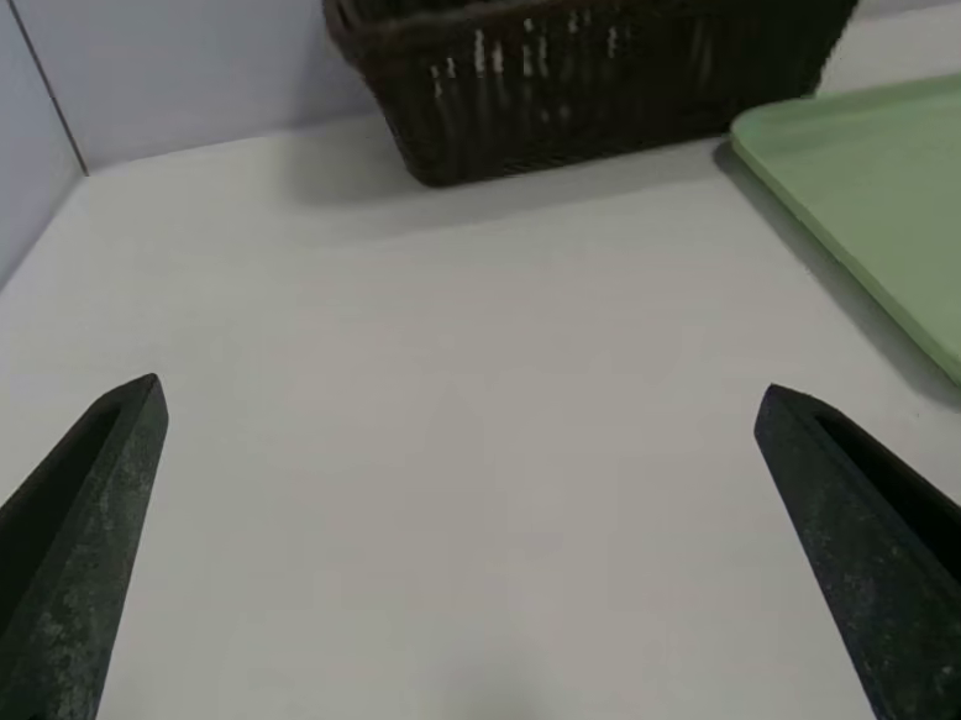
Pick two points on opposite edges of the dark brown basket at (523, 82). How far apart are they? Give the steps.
Real span ≈ 24.5 cm
Opposite edges: (367, 82), (817, 82)
Span in the image = 817 − 367 = 450 px
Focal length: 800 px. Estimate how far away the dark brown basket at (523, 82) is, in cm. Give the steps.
Distance from the camera = focal length × real span ÷ span in the image = 800 × 24.5 ÷ 450 = 43.6 cm
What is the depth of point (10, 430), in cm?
35.3
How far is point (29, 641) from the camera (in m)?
0.074
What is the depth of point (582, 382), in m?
0.302
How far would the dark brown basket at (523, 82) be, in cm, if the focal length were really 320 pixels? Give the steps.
Distance from the camera = focal length × real span ÷ span in the image = 320 × 24.5 ÷ 450 = 17.4 cm
